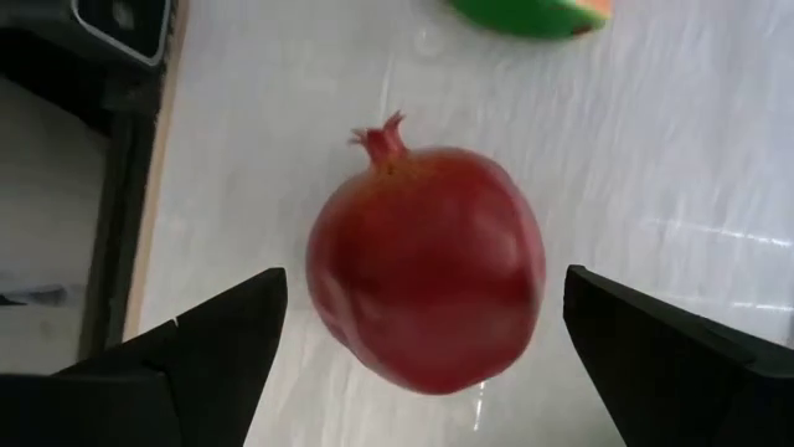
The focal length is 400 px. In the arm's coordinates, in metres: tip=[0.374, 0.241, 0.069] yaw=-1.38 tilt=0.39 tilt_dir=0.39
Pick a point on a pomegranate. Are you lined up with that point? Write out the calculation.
Pomegranate: at (424, 263)
Where the gripper would land: (432, 285)
Error right in the picture ≈ -0.002 m
Error up in the picture ≈ 0.005 m
Picture right, in the arm's axes = (cos(yaw), sin(yaw)) = (cos(-1.38), sin(-1.38)) = (0.190, -0.982)
Picture up, in the arm's axes = (-sin(yaw), cos(yaw)) = (0.982, 0.190)
Move = error right × picture right + error up × picture up = -0.002 × (0.190, -0.982) + 0.005 × (0.982, 0.190) = (0.005, 0.003) m
Target = tip + move = (0.374, 0.241) + (0.005, 0.003) = (0.379, 0.244) m
Length of the move = √(0.005² + 0.003²) = 0.006 m
Lined up (within 0.02 m)? 0.006 < 0.02, so yes
